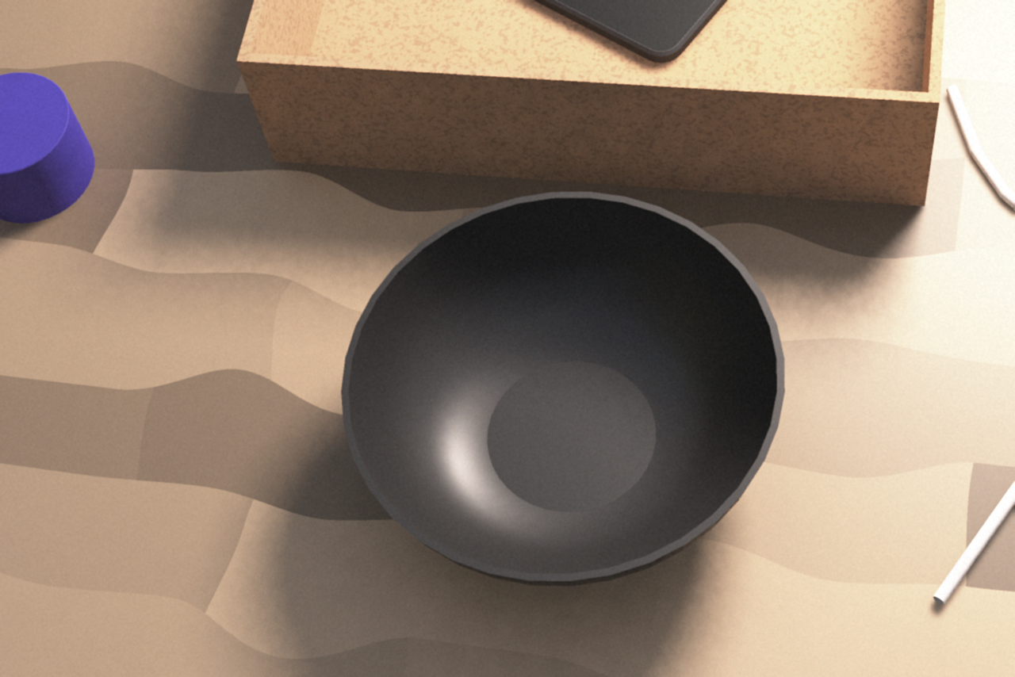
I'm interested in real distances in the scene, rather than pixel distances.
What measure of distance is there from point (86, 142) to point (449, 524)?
0.274 m

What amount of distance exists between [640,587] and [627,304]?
125 mm

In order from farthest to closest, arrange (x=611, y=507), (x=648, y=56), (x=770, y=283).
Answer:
(x=648, y=56), (x=770, y=283), (x=611, y=507)

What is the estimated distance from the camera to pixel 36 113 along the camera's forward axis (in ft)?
2.812

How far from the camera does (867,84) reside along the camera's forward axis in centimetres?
85.9

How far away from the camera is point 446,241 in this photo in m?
0.782

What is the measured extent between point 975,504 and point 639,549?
13.8 cm

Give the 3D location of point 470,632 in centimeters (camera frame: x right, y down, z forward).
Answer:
(-1.5, 11.8, 74.8)

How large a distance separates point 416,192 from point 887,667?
305 millimetres

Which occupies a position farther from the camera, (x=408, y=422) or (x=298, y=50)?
(x=298, y=50)

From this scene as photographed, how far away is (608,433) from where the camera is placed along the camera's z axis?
78.2 cm

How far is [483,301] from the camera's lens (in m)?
0.801

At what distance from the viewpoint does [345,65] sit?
31.73 inches

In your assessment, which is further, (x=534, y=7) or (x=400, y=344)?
(x=534, y=7)

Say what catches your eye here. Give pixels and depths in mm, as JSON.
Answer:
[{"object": "bowl", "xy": [563, 388], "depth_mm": 795}]

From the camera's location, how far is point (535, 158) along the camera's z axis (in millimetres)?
842

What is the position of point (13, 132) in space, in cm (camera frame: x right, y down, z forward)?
(-22.6, -9.4, 85.3)

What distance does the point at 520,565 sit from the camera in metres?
0.735
